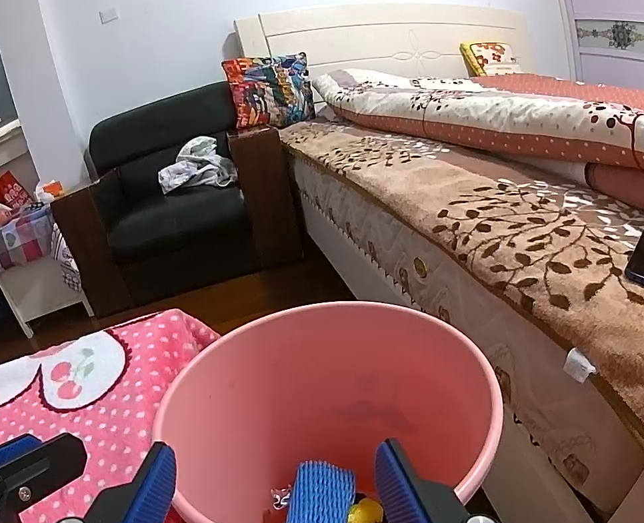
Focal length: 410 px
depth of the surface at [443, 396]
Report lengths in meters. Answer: That's 0.297 m.
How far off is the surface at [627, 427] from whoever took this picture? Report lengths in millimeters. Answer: I'd estimate 240 mm.
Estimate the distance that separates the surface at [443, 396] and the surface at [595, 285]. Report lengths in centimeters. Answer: Looks like 19.4 cm.
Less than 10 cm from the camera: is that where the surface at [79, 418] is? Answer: nope
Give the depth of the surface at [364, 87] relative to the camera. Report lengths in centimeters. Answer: 151.7 cm.
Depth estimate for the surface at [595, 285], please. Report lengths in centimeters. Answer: The depth is 33.2 cm.
